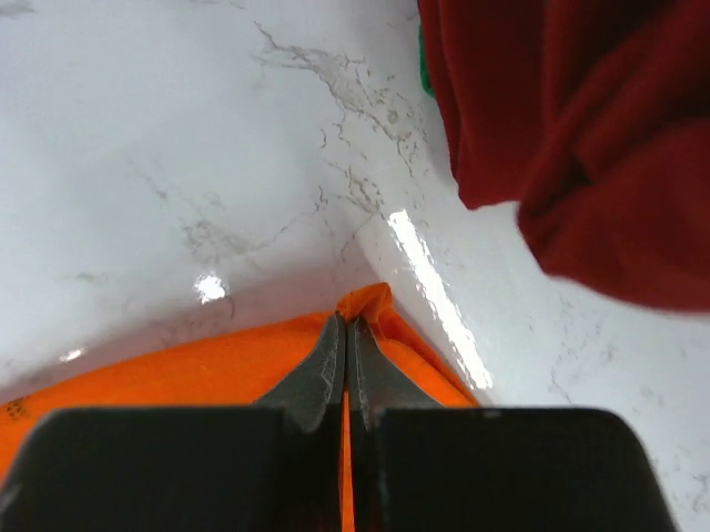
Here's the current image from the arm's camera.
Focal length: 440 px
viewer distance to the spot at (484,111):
13.2 cm
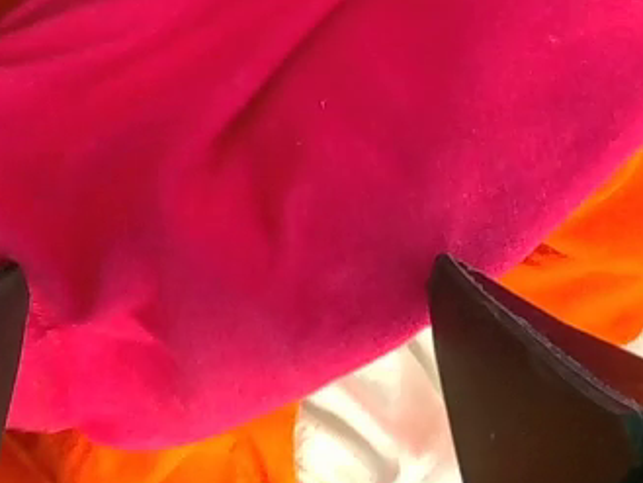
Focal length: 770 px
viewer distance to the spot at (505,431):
11.5 cm
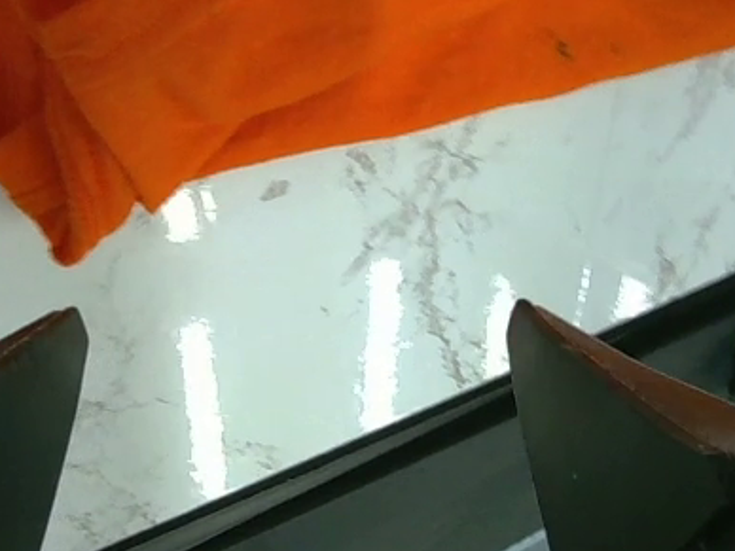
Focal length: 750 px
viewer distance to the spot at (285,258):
27.3 cm
